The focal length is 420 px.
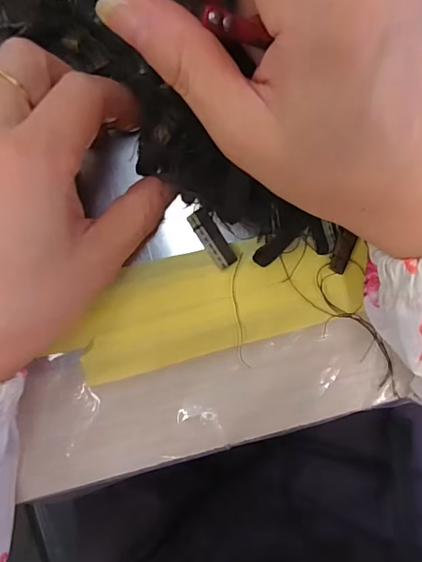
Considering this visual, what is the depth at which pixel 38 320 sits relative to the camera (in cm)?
15.2

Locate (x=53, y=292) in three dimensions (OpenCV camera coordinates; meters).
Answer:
(-0.057, 0.006, 0.154)

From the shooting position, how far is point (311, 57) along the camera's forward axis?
0.365ft

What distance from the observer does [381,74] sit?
0.114 meters

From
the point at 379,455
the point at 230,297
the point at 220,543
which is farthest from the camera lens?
the point at 379,455

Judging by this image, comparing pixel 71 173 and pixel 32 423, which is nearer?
pixel 71 173

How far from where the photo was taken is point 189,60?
0.127 m

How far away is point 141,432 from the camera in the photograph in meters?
0.203

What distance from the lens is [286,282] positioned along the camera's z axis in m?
0.201

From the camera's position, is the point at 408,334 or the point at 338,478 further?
the point at 338,478

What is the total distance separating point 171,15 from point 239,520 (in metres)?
0.318

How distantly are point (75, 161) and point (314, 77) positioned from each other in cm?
8.1

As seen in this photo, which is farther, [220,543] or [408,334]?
[220,543]

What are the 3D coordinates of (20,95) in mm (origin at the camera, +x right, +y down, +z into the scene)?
(-65, -62, 154)

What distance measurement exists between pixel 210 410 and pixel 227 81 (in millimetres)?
145

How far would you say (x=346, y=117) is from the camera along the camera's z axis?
4.62 inches

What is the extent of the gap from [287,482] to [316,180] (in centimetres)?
27.4

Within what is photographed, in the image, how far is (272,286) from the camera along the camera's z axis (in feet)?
0.659

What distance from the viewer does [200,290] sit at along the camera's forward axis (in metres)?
0.201

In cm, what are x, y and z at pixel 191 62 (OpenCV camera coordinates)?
(-0.5, -6.0, 12.8)

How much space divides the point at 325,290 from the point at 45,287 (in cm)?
12.4

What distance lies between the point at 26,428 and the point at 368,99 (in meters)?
0.198

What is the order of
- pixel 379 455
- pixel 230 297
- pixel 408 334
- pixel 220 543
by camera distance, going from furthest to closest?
1. pixel 379 455
2. pixel 220 543
3. pixel 230 297
4. pixel 408 334
